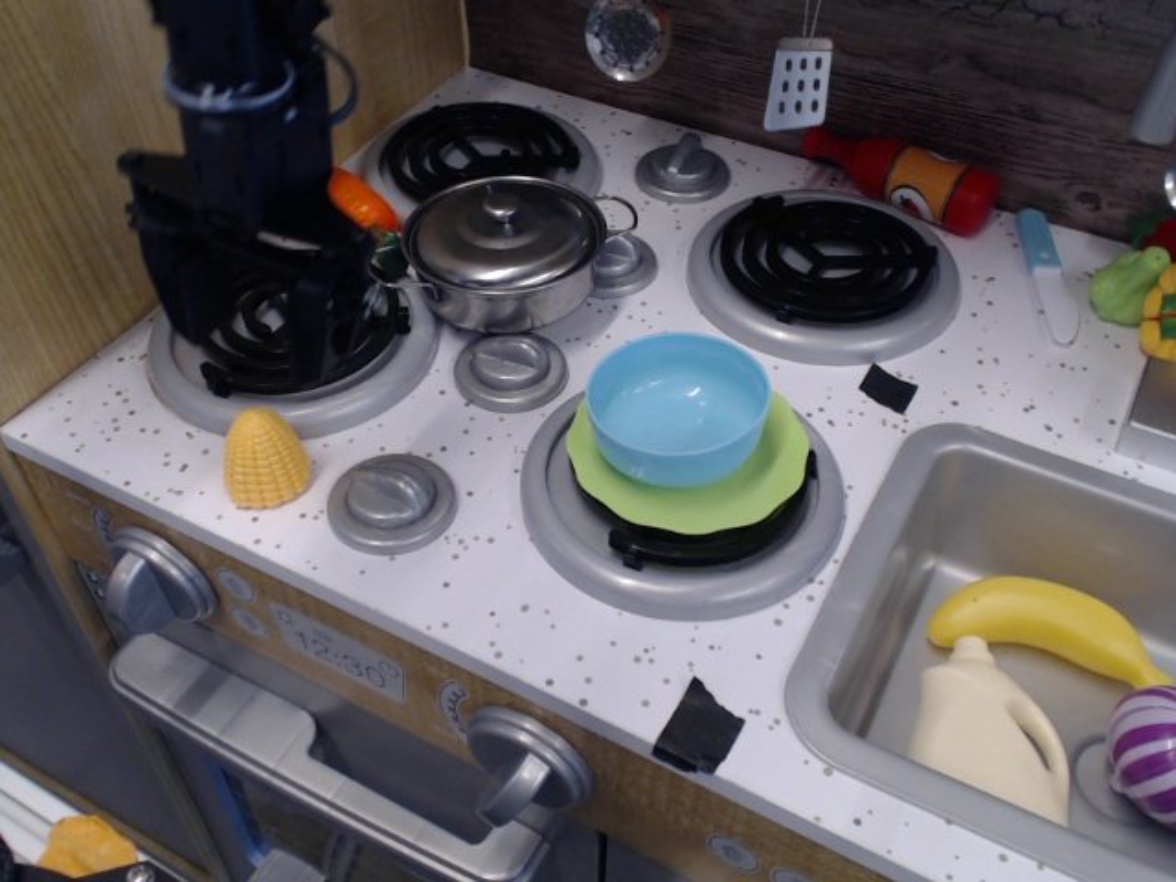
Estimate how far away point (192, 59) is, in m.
0.34
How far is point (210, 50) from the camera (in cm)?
33.6
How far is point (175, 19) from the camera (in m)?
0.33
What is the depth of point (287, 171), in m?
0.38
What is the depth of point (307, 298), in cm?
38.0
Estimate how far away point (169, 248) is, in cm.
39.7
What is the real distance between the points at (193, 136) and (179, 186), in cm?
2.9
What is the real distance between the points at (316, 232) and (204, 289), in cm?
7.7
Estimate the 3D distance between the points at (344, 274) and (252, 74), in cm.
7.3
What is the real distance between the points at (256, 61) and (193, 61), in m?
0.02
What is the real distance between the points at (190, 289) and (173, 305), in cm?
0.9
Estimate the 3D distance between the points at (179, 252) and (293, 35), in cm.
10.1
